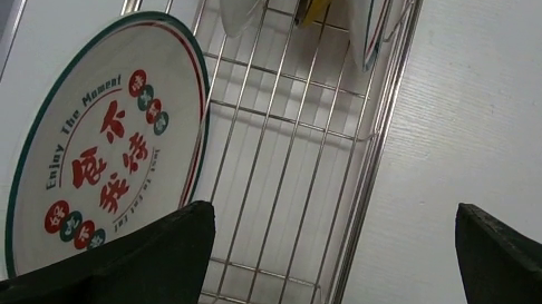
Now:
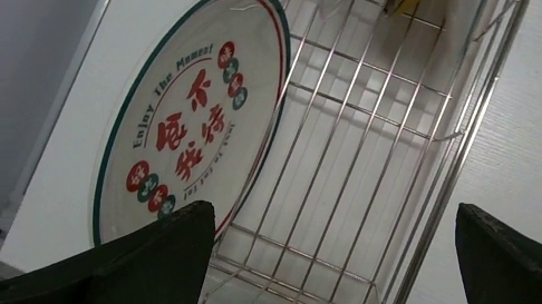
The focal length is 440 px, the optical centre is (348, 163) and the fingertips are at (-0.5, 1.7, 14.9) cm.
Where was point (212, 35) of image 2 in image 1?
[118, 66]
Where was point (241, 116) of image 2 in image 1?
[165, 140]
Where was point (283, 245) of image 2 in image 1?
[225, 261]
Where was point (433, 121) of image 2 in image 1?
[357, 123]
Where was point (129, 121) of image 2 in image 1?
[37, 164]
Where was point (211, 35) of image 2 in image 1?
[117, 66]
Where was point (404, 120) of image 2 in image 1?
[327, 125]
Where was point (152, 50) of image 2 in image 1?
[49, 90]
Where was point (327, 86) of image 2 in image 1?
[250, 99]
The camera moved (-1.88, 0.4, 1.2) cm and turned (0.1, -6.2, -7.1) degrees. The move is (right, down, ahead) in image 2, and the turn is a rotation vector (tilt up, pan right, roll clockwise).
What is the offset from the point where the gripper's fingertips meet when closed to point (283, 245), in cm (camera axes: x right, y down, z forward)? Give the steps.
In image 1: (225, 261)
Lens distortion: small
Corrected for the turn = (225, 261) rotated by (-0.1, 6.2, 7.1) degrees = (264, 247)
Disparity in x = 264 - 283 = -19 px
Pixels from centre = 264 - 348 = -84 px
Depth = (focal length * move right - pixels from centre * move ahead) / disparity = (440 * (-1.88) - (-84) * 1.2) / (-19) = (-827.2 - (-100.8)) / (-19) = -726.4 / (-19) = 38.2 cm
Right of the camera = (x - centre x) * depth / focal length = (283 - 348) * 38.2 / 440 = -5.6 cm
Down from the camera = (y - centre y) * depth / focal length = (245 - 163) * 38.2 / 440 = 7.1 cm
Offset = (right, down, depth) - fingertips = (-5.6, 7.1, 38.2) - (-0.5, 1.7, 14.9) = (-5.1, 5.4, 23.3) cm
Between the fingers? no
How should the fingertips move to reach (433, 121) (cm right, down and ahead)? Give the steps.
In image 1: (357, 123)
Lens distortion: small
Corrected for the turn = (357, 123) rotated by (-0.1, 6.2, 7.1) degrees = (410, 128)
Disparity in x = 410 - 433 = -23 px
Pixels from centre = 410 - 348 = 62 px
Depth = (focal length * move right - pixels from centre * move ahead) / disparity = (440 * (-1.88) - 62 * 1.2) / (-23) = (-827.2 - 74.4) / (-23) = -901.6 / (-23) = 39.2 cm
Right of the camera = (x - centre x) * depth / focal length = (433 - 348) * 39.2 / 440 = 7.6 cm
Down from the camera = (y - centre y) * depth / focal length = (121 - 163) * 39.2 / 440 = -3.7 cm
Offset = (right, down, depth) - fingertips = (7.6, -3.7, 39.2) - (-0.5, 1.7, 14.9) = (8.1, -5.4, 24.3) cm
Between the fingers? no
